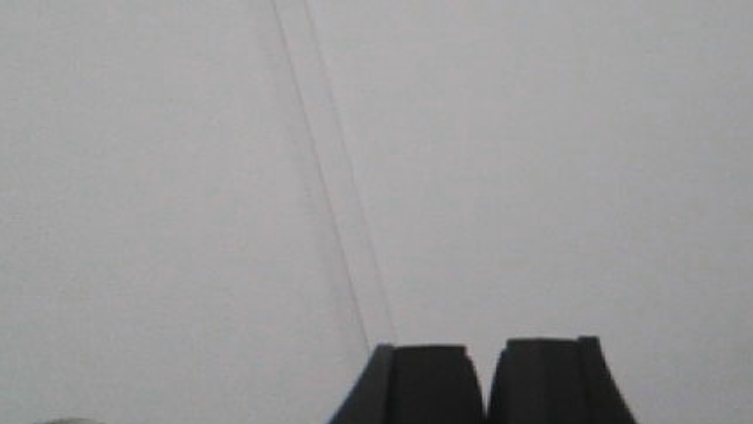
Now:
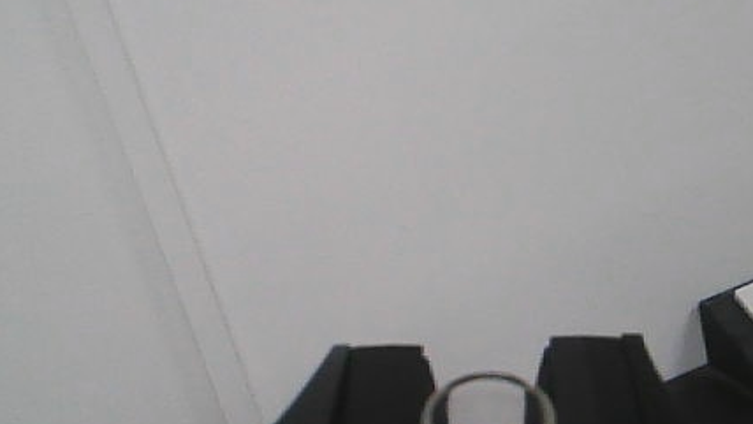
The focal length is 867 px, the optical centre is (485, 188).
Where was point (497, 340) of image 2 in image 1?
[636, 382]
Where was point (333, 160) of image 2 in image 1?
[498, 209]
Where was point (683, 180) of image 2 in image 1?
out of view
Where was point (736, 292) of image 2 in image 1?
out of view
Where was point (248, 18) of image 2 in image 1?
[436, 86]
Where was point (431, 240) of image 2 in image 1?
[580, 285]
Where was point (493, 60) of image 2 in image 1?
[643, 126]
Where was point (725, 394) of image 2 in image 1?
out of view
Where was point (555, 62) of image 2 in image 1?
[700, 130]
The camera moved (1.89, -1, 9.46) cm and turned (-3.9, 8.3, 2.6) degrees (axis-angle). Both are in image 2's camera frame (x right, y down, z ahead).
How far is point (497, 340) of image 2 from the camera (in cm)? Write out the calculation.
Same point in image 1: (636, 382)
Lens distortion: small
With the camera's turn undone = (636, 382) rotated by (3.9, -8.3, -2.6) degrees = (515, 314)
Shift in y = 314 - 340 = -26 px
Pixels from centre = 314 - 188 = 126 px
Depth = (focal length · move down - pixels from centre · move ahead) / shift = (867 · (-1) - 126 · 9.46) / (-26) = (-867 - 1191.96) / (-26) = -2058.96 / (-26) = 79.2 cm
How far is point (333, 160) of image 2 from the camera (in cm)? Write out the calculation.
Same point in image 1: (498, 209)
Lens distortion: small
With the camera's turn undone = (498, 209) rotated by (3.9, -8.3, -2.6) degrees = (371, 152)
Shift in x = 371 - 333 = 38 px
Pixels from centre = 371 - 485 = -114 px
Depth = (focal length · move right - pixels from centre · move ahead) / shift = (867 · 1.89 - (-114) · 9.46) / 38 = (1638.63 - (-1078.44)) / 38 = 2717.07 / 38 = 71.5 cm
